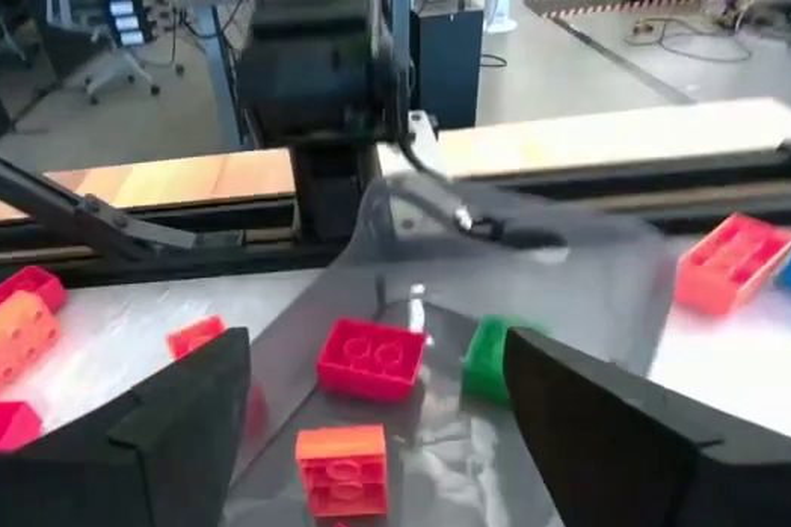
Answer with one object name: which is closer to the gripper's fingertips, the orange block at [341, 461] or the red block at [372, 360]?
the orange block
With the green block at [489, 357] as the goal, is the required motion of the orange block at [341, 461] to the left or to the right in the image?
right
Take the orange block at [341, 461] as the reference point: in the frame, is the green block at [489, 357] up or down from it?
up
